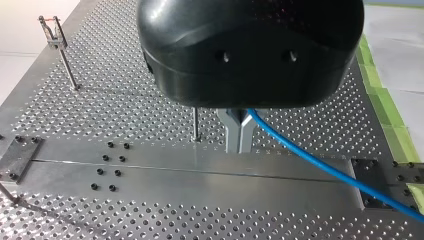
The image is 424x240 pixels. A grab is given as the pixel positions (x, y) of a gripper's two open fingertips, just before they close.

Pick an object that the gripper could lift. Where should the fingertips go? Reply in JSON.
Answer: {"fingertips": [[34, 38], [68, 21]]}

